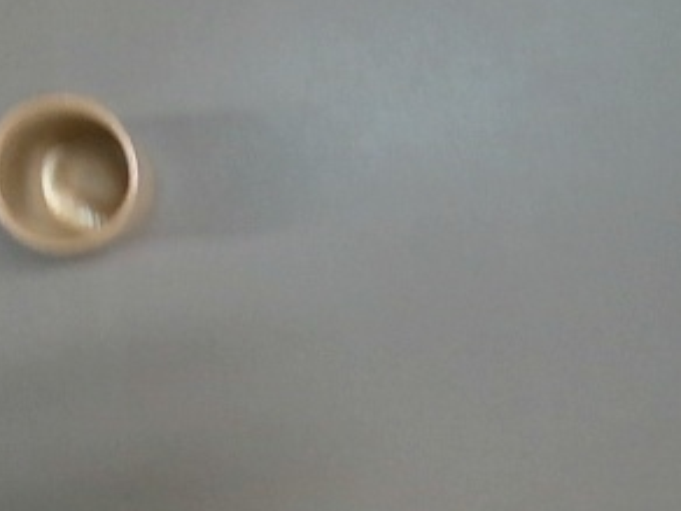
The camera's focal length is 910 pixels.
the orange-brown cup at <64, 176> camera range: 58.6 centimeters.
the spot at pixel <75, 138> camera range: 56.6 centimeters.
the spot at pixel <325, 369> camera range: 61.9 centimeters.
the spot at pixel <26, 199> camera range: 55.4 centimeters.
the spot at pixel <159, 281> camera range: 60.6 centimeters.
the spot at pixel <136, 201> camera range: 50.2 centimeters.
